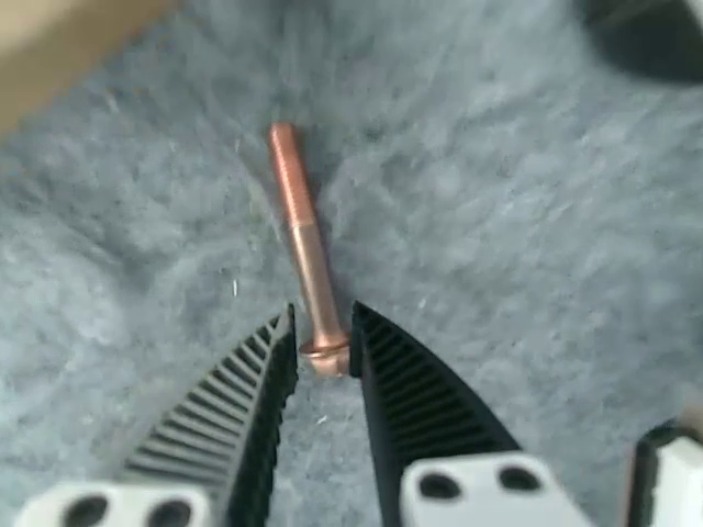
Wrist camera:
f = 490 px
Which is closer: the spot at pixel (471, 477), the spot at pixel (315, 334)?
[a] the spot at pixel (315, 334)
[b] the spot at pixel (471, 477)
[b]
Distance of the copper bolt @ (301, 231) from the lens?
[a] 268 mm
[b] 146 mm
[b]
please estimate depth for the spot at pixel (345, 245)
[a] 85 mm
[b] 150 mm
[b]
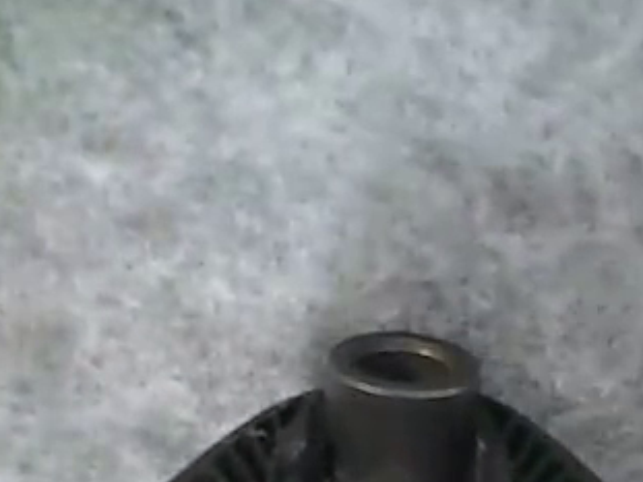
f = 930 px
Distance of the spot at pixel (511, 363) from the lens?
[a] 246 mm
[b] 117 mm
[b]
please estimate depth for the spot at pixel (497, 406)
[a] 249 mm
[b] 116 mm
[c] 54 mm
[b]
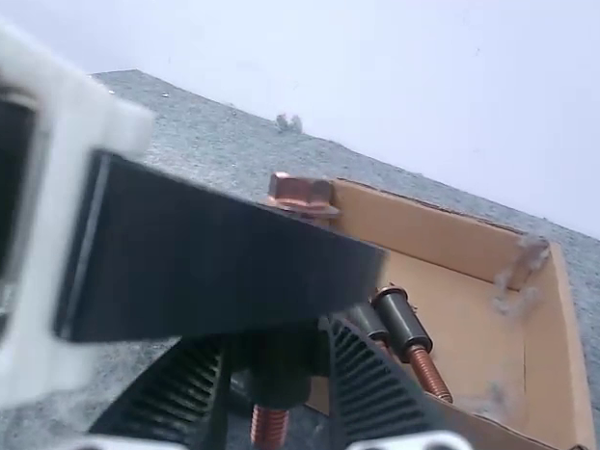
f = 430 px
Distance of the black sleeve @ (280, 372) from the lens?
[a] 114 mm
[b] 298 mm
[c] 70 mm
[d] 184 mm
[a]
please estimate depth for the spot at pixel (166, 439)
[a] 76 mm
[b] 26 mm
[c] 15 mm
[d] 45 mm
[a]
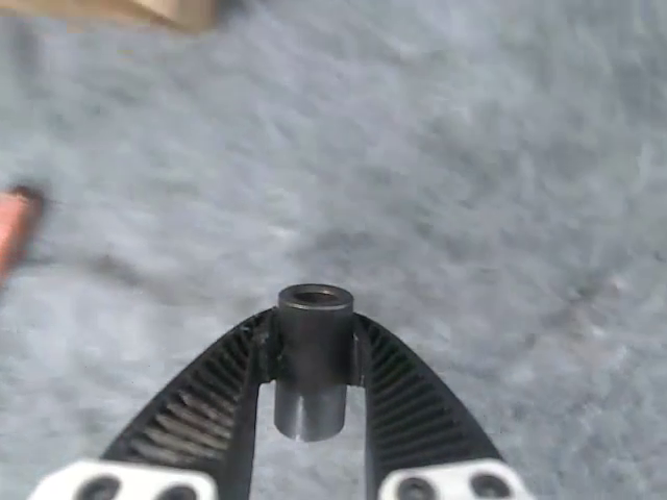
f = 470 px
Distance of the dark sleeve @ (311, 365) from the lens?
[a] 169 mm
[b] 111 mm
[b]
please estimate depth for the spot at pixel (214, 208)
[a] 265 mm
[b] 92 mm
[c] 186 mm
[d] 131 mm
[d]
